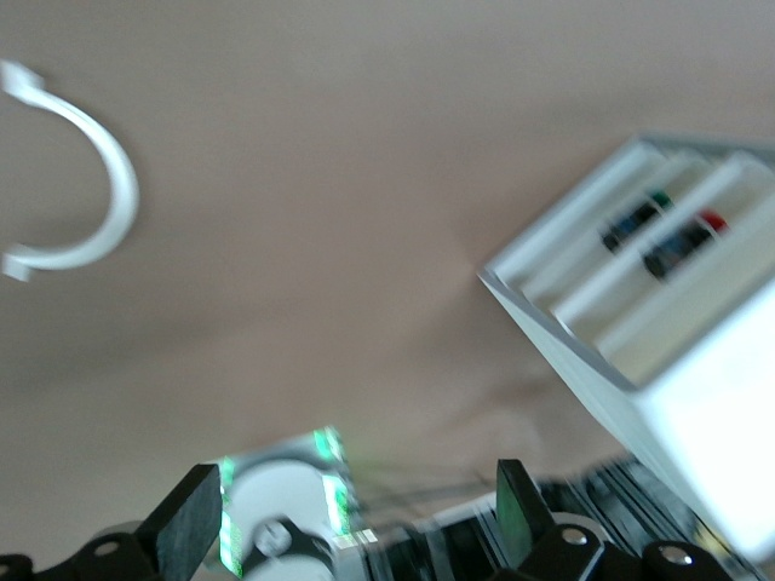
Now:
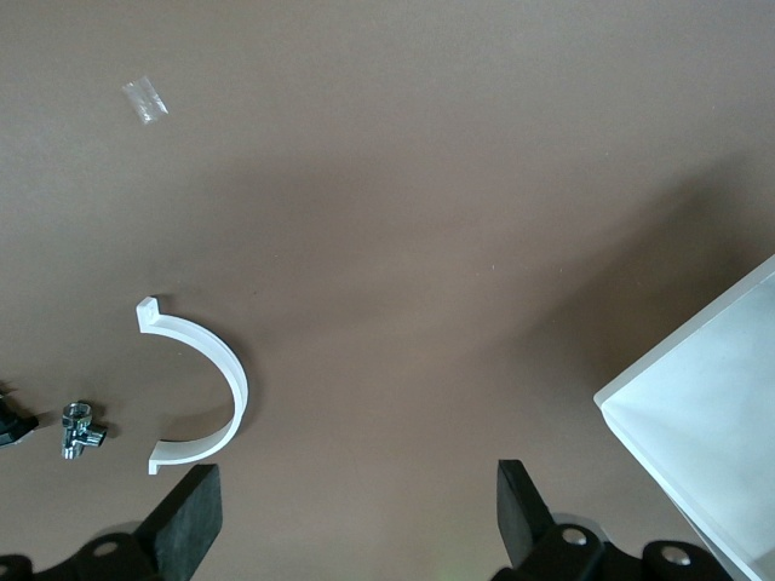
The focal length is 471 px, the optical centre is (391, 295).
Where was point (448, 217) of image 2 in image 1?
[335, 33]
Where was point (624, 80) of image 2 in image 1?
out of view
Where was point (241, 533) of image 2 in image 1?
[113, 364]
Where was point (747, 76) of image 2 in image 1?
out of view
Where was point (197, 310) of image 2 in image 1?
[81, 92]
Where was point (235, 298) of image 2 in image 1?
[124, 84]
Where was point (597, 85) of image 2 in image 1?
out of view
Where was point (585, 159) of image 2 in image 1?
[449, 0]
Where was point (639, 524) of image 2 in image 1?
[484, 362]
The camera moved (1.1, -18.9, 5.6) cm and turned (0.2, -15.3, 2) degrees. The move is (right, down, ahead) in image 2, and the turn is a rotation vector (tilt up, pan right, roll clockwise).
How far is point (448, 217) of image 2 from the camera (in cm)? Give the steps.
In image 1: (335, 33)
Lens distortion: small
Corrected for the turn = (335, 33) rotated by (-0.2, 15.3, -2) degrees = (452, 35)
Parallax in y = 35 - 217 = -182 px
Pixels from centre = 35 - 295 = -260 px
Depth = (focal length * move down - pixels from centre * move ahead) / parallax = (471 * (-18.9) - (-260) * 5.6) / (-182) = (-8901.9 - (-1456)) / (-182) = -7445.9 / (-182) = 40.9 cm
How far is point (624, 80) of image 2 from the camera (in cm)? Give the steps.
In image 1: out of view, so can't triangulate
Estimated depth ~ 36.4 cm
